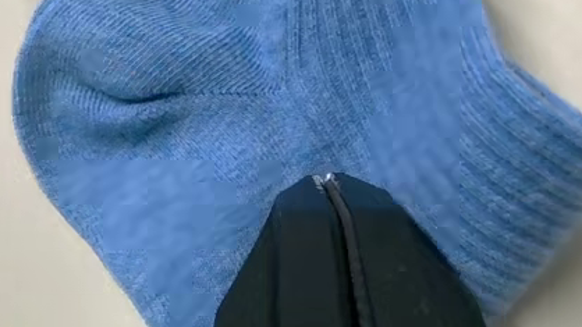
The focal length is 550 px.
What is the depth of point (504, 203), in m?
0.076
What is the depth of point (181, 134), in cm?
11.8
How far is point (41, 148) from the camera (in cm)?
12.2
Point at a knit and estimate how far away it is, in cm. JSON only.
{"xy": [236, 53], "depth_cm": 12.1}
